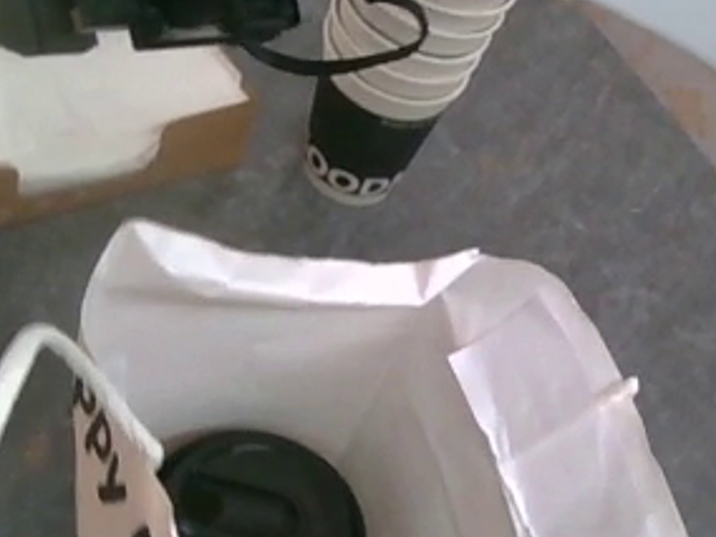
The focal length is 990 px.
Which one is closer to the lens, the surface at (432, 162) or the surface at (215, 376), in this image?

surface at (215, 376)

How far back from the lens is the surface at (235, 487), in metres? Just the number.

0.371

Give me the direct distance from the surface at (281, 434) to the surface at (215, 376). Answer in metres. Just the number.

0.059

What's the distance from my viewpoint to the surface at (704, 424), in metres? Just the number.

0.622

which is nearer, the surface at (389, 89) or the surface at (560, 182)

surface at (389, 89)

